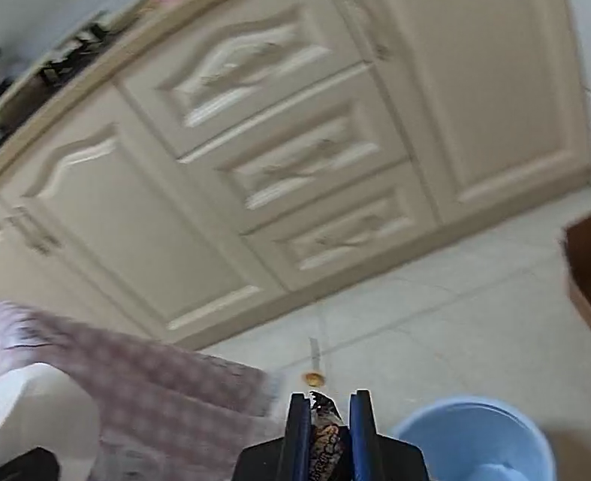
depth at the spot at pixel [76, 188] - 89.8 centimetres.
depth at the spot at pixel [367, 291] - 113.6 centimetres.
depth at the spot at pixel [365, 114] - 84.6 centimetres.
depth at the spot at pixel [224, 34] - 72.9 centimetres.
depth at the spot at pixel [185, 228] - 99.3 centimetres.
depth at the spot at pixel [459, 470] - 68.7 centimetres.
